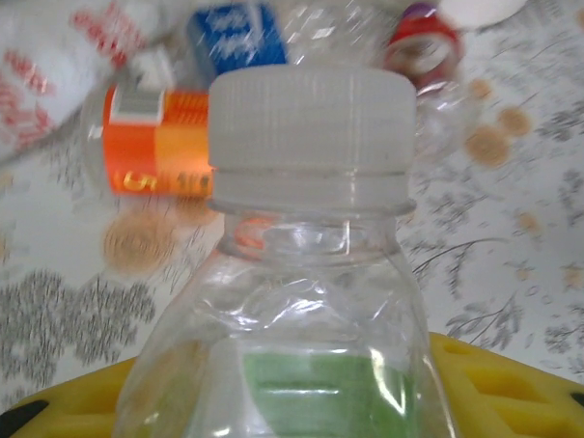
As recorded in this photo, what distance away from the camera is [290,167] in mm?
75

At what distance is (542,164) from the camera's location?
291mm

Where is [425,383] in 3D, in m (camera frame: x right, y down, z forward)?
(0.024, 0.030, 0.068)

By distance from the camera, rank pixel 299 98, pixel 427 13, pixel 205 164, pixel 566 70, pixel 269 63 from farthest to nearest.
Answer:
pixel 566 70, pixel 427 13, pixel 269 63, pixel 205 164, pixel 299 98

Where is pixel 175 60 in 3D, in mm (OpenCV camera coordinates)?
(-68, -92, 219)

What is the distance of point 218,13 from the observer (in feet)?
0.707

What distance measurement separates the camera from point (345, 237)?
0.080 metres

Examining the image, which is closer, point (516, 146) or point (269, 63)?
point (269, 63)

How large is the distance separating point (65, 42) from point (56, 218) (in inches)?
4.04

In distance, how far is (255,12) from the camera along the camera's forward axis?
0.219 meters

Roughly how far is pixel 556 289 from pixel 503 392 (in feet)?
0.780

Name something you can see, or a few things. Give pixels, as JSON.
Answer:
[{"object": "green-label bottle", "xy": [311, 305]}]

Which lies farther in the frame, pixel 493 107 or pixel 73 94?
pixel 493 107

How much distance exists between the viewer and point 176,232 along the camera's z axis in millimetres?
231

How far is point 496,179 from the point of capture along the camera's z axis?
0.279 meters

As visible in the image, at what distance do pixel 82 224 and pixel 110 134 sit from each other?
0.072 metres

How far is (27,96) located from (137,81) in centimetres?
6.0

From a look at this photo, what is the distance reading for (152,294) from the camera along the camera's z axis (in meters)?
0.216
